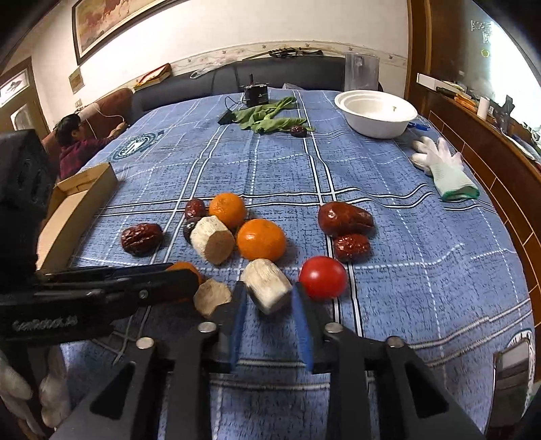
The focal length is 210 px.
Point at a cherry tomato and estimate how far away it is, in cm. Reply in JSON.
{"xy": [323, 278], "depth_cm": 12.3}
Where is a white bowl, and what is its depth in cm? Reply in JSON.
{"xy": [375, 113], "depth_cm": 31.8}
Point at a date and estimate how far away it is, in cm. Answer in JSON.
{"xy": [299, 131], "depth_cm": 29.2}
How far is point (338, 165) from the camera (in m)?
0.241
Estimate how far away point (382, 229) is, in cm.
16.8
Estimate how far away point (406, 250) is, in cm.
15.1
